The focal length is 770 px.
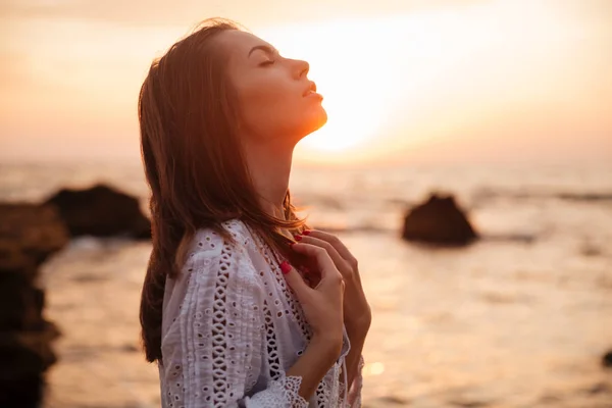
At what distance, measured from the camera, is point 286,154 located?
243cm

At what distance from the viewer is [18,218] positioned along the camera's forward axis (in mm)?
11461

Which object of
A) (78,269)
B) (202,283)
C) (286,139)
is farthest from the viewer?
(78,269)

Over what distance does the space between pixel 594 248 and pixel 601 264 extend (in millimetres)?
4810

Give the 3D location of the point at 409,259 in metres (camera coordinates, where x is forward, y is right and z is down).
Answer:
(22.66, 3.06, 1.64)

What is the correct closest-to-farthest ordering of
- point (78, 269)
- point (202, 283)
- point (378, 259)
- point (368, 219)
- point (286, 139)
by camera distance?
1. point (202, 283)
2. point (286, 139)
3. point (78, 269)
4. point (378, 259)
5. point (368, 219)

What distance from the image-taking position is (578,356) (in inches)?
450

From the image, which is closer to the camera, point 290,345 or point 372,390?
point 290,345

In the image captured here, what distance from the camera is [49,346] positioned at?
9.95 m

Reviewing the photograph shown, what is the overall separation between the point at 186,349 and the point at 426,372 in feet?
29.6

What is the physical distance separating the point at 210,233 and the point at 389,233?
3048 centimetres

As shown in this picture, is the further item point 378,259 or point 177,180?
point 378,259

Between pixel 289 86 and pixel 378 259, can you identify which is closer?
pixel 289 86

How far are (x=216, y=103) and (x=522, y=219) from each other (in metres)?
38.8

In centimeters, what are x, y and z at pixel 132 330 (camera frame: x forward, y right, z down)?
(1223, -278, 203)

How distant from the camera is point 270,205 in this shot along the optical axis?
8.04ft

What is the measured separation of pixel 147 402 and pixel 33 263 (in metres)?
2.75

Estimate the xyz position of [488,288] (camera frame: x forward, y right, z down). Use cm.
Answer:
(1770, 421, 195)

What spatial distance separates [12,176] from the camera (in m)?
74.2

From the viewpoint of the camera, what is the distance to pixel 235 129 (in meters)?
2.30

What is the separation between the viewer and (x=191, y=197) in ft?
7.40

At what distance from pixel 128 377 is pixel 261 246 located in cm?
812

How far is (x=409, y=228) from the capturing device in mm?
27547
